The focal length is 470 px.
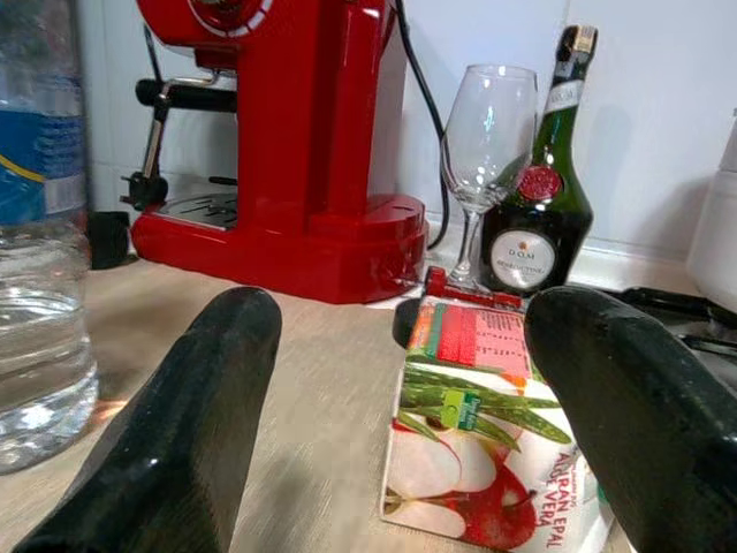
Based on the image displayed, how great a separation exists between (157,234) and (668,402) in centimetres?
42.0

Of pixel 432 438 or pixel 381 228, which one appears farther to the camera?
pixel 381 228

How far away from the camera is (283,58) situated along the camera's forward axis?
33.6 centimetres

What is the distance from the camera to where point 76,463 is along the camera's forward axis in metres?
0.183

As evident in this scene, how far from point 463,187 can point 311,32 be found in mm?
176

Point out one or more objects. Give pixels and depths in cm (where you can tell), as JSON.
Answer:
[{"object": "dark green liqueur bottle", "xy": [542, 196], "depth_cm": 40.3}, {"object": "empty wine glass", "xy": [489, 139]}, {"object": "red espresso machine", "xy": [298, 139], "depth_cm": 34.8}]

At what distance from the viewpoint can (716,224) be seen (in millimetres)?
339

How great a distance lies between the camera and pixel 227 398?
2.71 inches

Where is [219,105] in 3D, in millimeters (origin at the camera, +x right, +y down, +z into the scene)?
(-140, -157, 436)

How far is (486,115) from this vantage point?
38.1 cm

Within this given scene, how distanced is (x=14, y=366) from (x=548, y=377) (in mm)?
176

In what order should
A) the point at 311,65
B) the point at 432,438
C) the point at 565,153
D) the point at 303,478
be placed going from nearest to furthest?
the point at 432,438
the point at 303,478
the point at 311,65
the point at 565,153

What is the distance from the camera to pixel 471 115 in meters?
0.383

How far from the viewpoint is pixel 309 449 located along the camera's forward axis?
20.3 cm

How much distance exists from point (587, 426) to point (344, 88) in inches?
13.01

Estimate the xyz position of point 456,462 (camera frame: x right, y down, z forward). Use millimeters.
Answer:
(29, 63, 154)

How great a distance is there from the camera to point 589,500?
6.08 inches

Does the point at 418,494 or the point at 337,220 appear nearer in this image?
the point at 418,494
